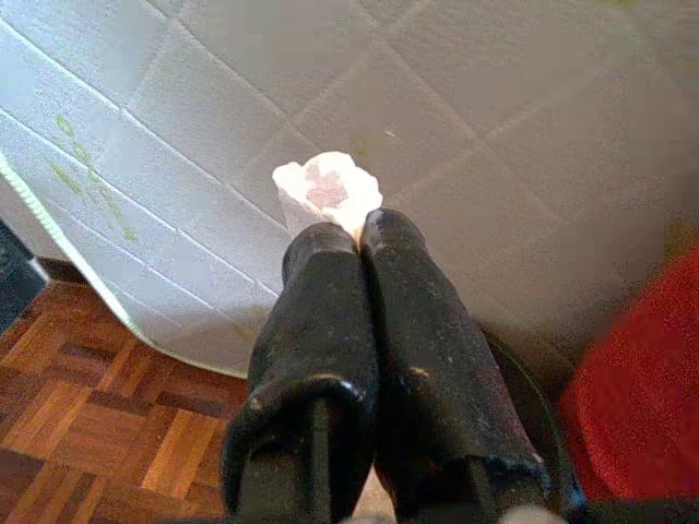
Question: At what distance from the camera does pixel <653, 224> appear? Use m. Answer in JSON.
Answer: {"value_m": 0.328}

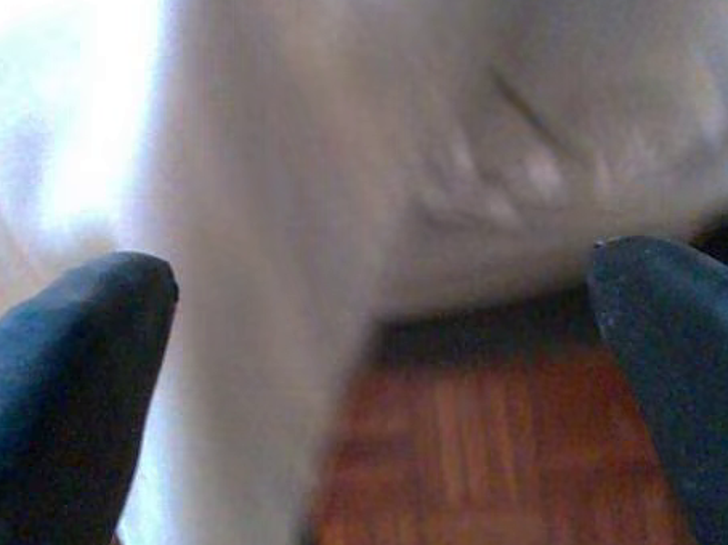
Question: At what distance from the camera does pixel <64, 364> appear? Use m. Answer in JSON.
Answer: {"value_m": 0.068}

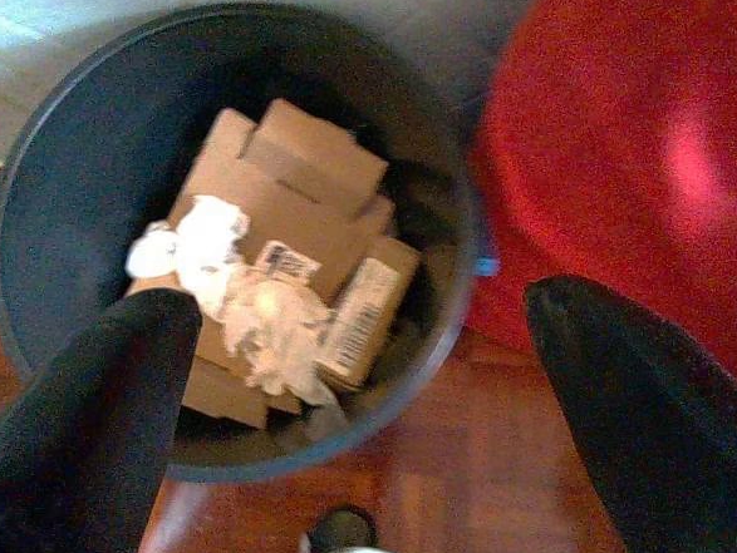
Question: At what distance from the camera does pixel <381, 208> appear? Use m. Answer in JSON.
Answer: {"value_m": 0.424}

